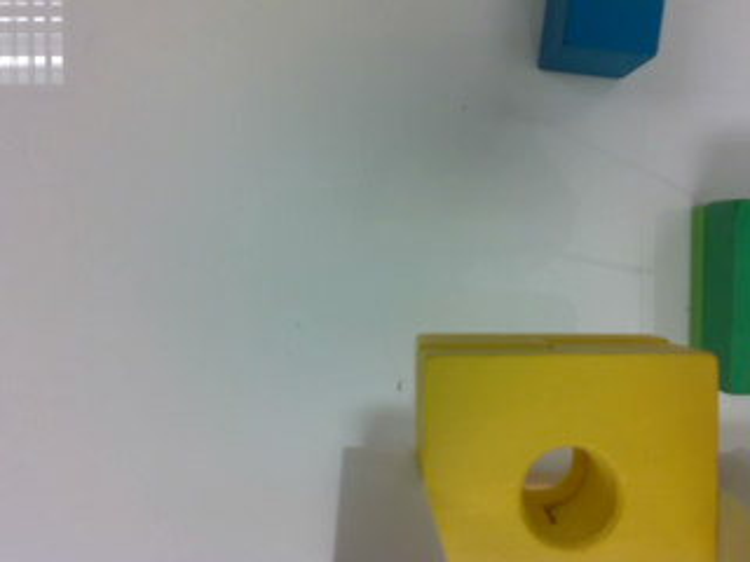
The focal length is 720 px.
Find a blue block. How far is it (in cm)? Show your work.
Location: (598, 38)
Edge pixels: (542, 38), (657, 38)
Apparent size = 657 − 542 = 115 px
Actual size ≈ 3.5 cm
Depth = focal length × actual size / apparent size = 720 × 3.5 / 115 = 21.9 cm
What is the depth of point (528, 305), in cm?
25.0
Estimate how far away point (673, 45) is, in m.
0.24
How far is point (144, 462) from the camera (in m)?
0.25
